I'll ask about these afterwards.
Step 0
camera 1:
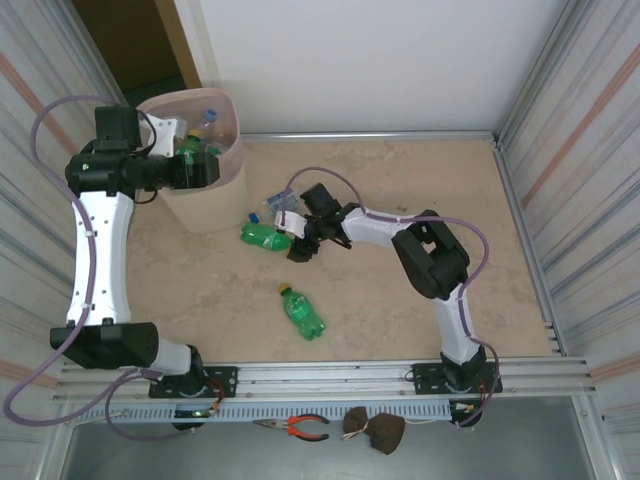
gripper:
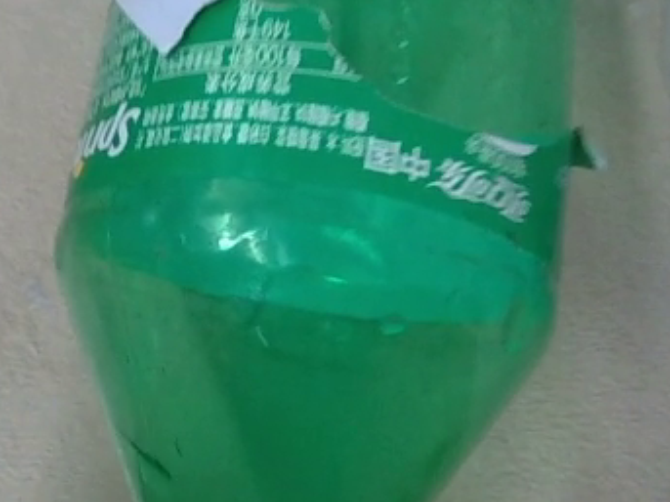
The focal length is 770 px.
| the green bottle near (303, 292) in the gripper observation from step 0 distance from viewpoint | 7.2 centimeters |
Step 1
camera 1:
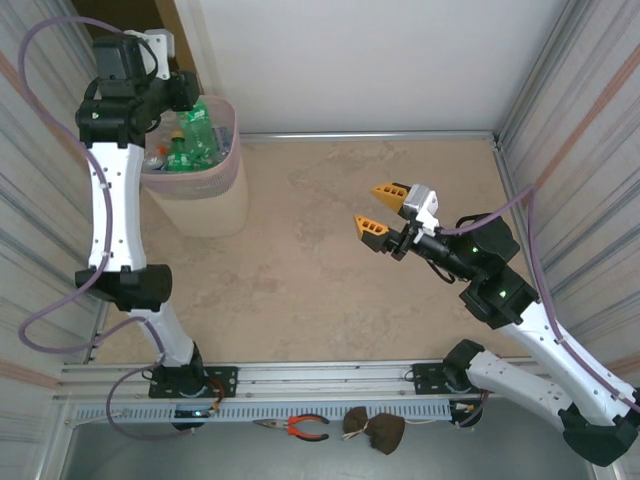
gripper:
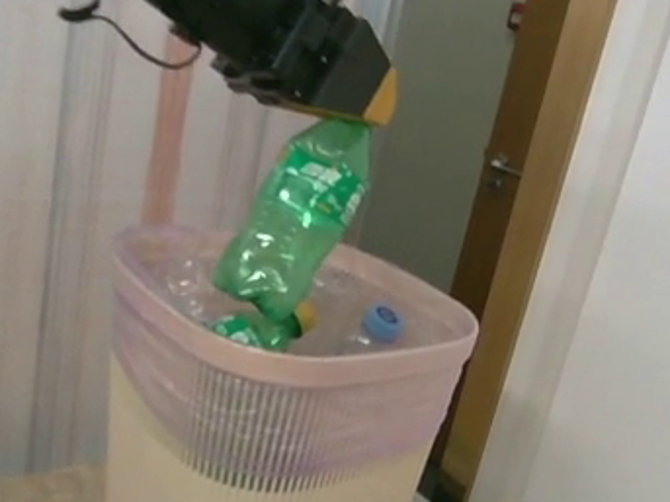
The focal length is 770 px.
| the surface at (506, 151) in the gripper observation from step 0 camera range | 7.9 centimeters |
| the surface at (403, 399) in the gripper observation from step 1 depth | 51.4 centimeters |
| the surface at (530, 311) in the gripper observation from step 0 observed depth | 8.2 centimeters |
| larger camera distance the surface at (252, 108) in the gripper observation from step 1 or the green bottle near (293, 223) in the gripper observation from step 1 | the surface at (252, 108) in the gripper observation from step 1 |
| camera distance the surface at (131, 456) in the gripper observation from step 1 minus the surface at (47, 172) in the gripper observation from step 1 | -19.5 centimeters |
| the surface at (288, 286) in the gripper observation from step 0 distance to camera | 7.2 centimeters |
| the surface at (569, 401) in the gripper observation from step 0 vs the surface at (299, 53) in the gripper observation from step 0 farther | the surface at (569, 401) in the gripper observation from step 0 |
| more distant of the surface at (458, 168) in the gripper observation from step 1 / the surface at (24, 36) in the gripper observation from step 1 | the surface at (458, 168) in the gripper observation from step 1 |
